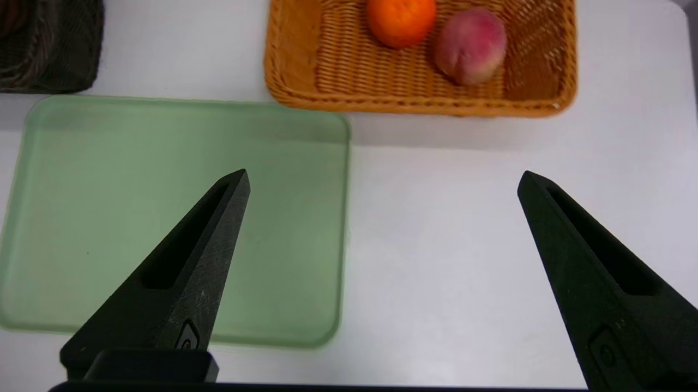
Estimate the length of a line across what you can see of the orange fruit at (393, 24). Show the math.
Actual span ≈ 6.7 cm
Edges: (368, 24), (433, 24)
Apparent span = 433 − 368 = 65 px
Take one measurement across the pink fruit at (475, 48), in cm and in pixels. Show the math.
Actual span ≈ 7.1 cm
Edges: (445, 26), (499, 65)
Apparent span = √((499 − 445)² + (65 − 26)²) = 67 px
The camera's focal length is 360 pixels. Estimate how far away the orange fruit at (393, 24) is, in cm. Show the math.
Distance from the camera = focal length × actual span / apparent span = 360 × 6.7 / 65 = 37.1 cm
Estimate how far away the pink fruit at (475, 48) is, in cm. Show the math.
Distance from the camera = focal length × actual span / apparent span = 360 × 7.1 / 67 = 38.1 cm
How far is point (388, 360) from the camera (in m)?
0.371
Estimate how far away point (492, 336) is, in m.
0.374
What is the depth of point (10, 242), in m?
0.397
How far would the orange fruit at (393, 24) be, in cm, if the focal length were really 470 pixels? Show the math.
Distance from the camera = focal length × actual span / apparent span = 470 × 6.7 / 65 = 48.4 cm
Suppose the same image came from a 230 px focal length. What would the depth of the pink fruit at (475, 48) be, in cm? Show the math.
Distance from the camera = focal length × actual span / apparent span = 230 × 7.1 / 67 = 24.4 cm
